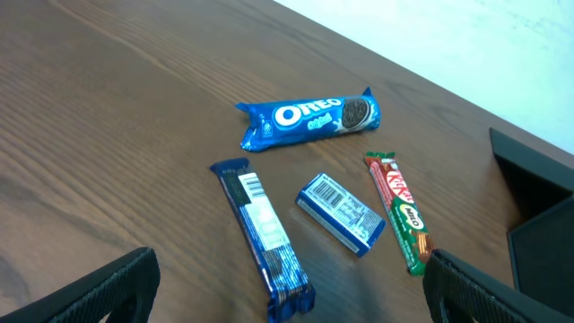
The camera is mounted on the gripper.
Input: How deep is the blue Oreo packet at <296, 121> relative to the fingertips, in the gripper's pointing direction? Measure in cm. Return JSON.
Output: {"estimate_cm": 21.7}
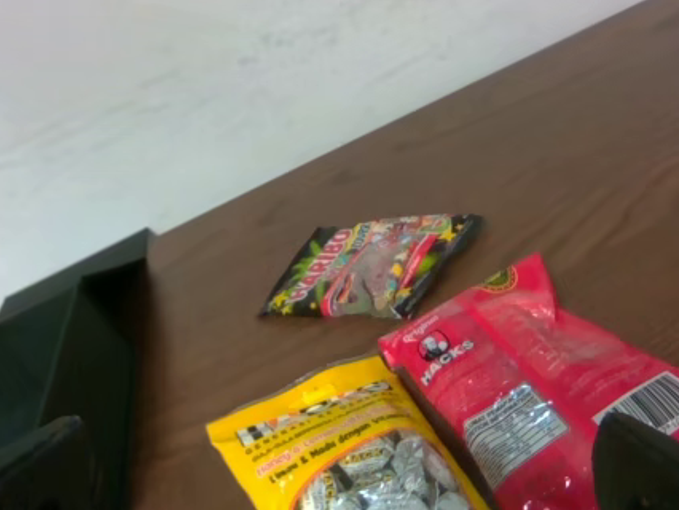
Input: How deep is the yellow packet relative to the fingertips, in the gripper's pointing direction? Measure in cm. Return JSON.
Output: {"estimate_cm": 10.0}
